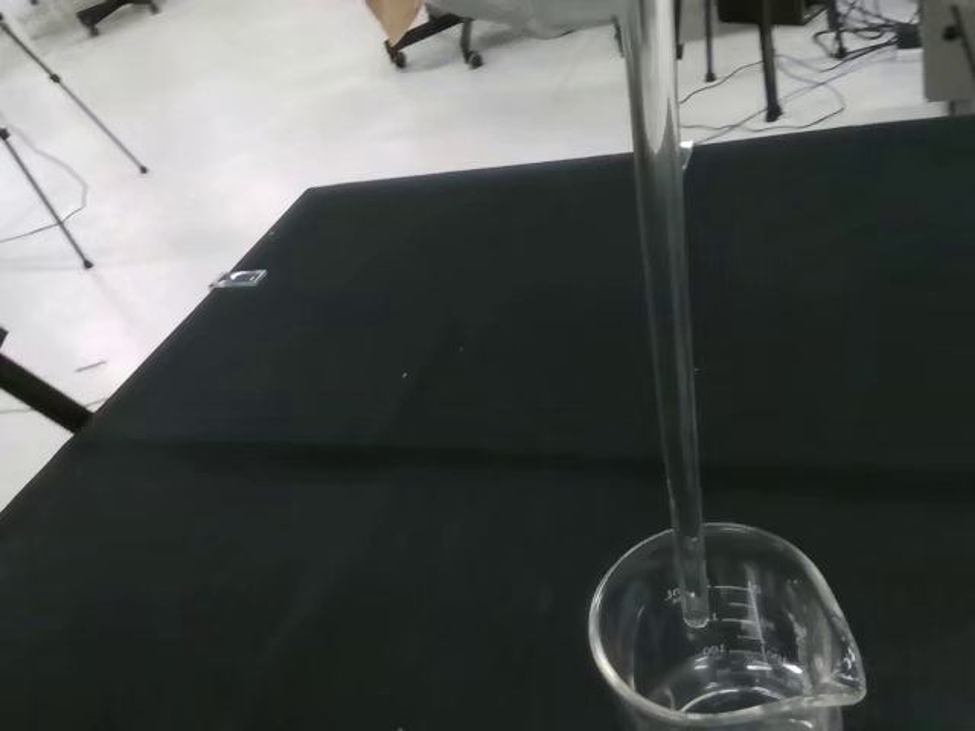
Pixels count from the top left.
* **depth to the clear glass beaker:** 30 centimetres
